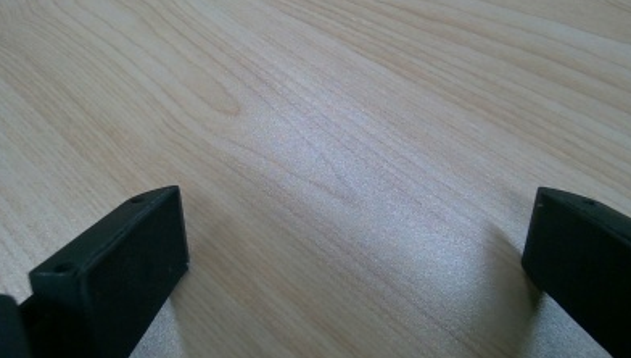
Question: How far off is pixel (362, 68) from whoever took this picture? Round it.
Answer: Approx. 5 inches

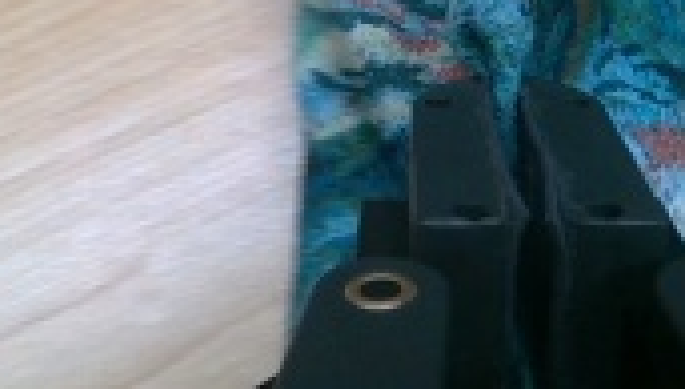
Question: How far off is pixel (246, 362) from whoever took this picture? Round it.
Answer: Approx. 5 inches

